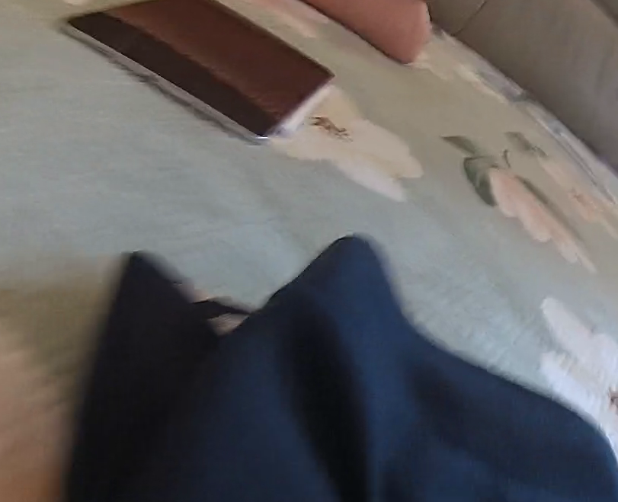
### What is the distance between the camera and the spot at pixel <63, 325>?
18.0 cm.

### Is there a flat brown rectangular box in this image?
Yes.

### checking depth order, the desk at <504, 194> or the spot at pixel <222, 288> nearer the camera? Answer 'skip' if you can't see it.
skip

### Length of the straight line joining the spot at pixel <483, 145> and the pale green flower-printed quilted bedspread at <21, 171>? Answer 'skip' if you can't see it.
61.4 cm.

### What depth would a depth sensor at the camera report for the spot at pixel <405, 176>?
46.2 cm.

